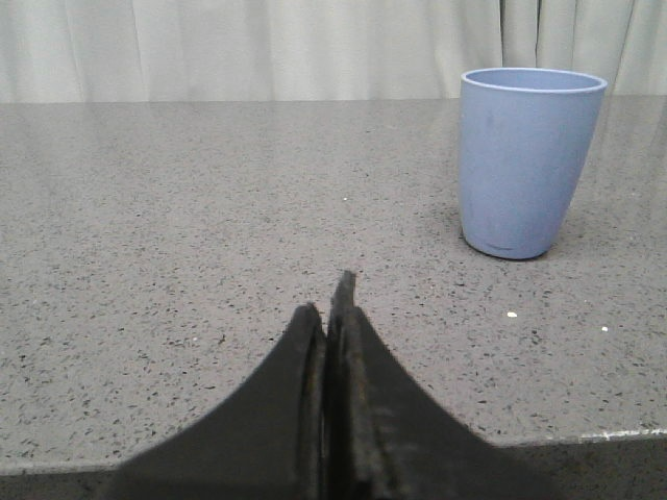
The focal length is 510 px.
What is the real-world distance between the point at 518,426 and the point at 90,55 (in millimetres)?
740

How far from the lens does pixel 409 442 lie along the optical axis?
67mm

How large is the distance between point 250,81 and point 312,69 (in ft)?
0.30

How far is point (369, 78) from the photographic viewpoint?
2.510ft

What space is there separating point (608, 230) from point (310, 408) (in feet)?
1.10

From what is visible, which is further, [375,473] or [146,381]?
[146,381]

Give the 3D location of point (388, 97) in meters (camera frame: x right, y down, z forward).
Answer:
(0.082, -0.197, 0.779)

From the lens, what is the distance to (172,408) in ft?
0.68

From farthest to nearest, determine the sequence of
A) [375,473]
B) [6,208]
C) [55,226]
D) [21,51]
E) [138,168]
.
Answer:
[21,51], [138,168], [6,208], [55,226], [375,473]

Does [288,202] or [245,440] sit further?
[288,202]

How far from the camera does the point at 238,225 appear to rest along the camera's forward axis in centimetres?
36.8

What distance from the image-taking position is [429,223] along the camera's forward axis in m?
0.37

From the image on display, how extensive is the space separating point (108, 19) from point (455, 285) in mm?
640

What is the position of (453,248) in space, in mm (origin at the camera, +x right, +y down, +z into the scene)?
(78, 14, 334)

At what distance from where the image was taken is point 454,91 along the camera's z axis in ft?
2.57

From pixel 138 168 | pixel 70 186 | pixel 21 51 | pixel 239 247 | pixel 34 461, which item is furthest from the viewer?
pixel 21 51

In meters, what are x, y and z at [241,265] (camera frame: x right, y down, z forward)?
(-0.057, 0.024, 0.314)

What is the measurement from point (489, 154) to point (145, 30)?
591 millimetres

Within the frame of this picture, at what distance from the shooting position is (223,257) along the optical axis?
323 mm

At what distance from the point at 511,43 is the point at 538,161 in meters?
0.55

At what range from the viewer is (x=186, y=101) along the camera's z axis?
76.1 cm

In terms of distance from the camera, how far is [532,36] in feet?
2.46

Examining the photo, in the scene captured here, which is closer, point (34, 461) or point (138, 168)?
point (34, 461)
